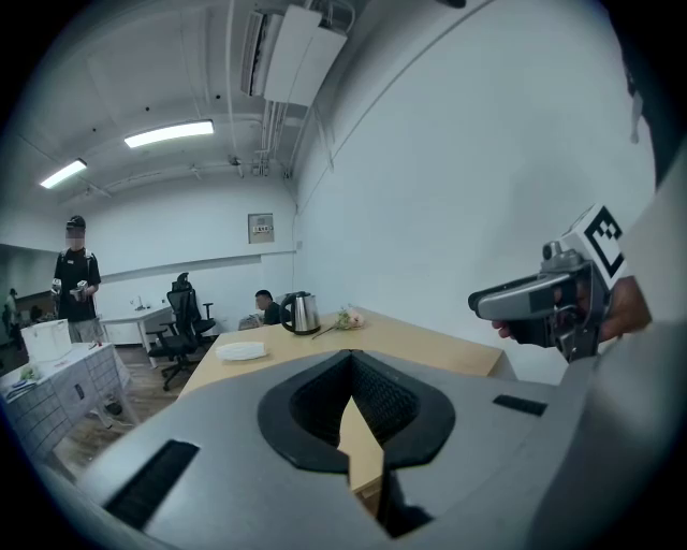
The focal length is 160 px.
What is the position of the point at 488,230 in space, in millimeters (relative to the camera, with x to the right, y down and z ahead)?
(478, -134, 434)

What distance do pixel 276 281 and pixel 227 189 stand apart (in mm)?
1968

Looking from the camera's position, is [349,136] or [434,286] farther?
[349,136]

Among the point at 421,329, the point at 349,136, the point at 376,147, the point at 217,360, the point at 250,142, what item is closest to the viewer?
the point at 217,360

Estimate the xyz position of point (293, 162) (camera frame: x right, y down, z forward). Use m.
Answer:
(-0.938, -1.914, 2.503)

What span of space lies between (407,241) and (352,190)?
65.1 centimetres

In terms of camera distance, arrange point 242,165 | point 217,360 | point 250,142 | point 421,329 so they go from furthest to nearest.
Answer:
point 242,165 → point 250,142 → point 421,329 → point 217,360

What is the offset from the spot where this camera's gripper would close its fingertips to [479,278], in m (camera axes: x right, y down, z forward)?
(0.464, -0.023, 0.373)

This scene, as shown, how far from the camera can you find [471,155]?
0.420 meters

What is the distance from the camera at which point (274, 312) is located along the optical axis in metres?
1.863

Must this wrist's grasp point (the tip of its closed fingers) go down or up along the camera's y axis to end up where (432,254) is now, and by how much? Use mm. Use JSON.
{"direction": "up", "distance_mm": 124}

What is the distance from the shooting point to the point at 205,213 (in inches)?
88.67

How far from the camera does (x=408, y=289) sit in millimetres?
794

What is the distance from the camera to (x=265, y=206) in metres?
2.722

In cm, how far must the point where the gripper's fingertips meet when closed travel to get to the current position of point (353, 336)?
66.8

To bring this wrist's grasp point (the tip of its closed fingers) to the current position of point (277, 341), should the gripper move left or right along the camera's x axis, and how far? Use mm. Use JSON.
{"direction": "left", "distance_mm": 348}

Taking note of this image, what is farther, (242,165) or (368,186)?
(242,165)

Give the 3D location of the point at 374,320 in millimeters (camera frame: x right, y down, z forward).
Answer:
(160, 292, 910)

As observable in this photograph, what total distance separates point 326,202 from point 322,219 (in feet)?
0.724

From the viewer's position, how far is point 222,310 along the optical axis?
8.006 ft

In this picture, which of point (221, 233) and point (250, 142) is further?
point (221, 233)

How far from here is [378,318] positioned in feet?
3.073

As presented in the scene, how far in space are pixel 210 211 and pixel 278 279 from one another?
1.775 meters

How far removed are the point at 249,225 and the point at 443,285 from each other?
3.057 metres

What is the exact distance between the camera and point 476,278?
0.494 meters

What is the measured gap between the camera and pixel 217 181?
7.553 ft

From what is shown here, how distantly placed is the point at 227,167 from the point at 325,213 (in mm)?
2355
